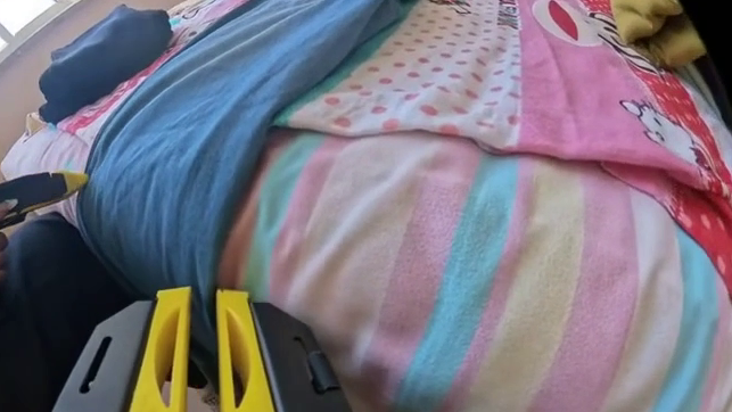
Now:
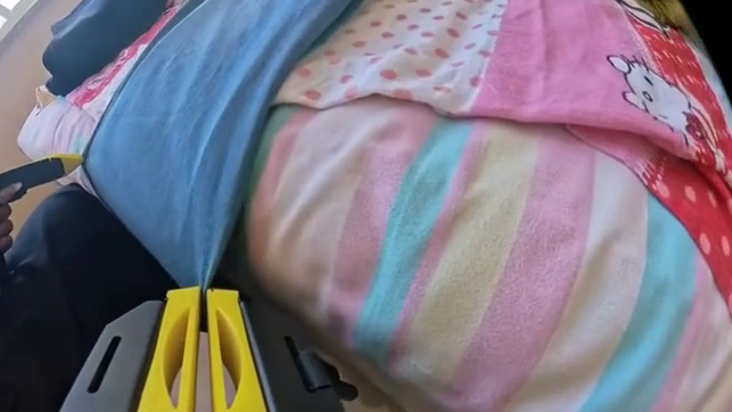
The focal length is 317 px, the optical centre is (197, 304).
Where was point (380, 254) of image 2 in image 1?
[439, 294]
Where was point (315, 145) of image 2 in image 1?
[356, 171]
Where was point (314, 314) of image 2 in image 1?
[345, 365]
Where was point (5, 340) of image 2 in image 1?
out of view
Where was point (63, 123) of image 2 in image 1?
[52, 149]
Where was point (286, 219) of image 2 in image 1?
[321, 251]
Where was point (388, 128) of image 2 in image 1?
[437, 159]
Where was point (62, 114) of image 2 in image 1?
[51, 141]
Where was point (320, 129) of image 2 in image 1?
[360, 155]
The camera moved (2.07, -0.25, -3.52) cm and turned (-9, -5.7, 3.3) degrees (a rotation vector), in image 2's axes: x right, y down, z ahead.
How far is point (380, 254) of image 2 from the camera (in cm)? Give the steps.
In image 1: (439, 294)
Lens distortion: too large to triangulate
Depth by eye ≈ 12.3 cm
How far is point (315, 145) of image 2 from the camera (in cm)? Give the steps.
In image 1: (356, 171)
Lens distortion: too large to triangulate
Depth by eye ≈ 14.6 cm
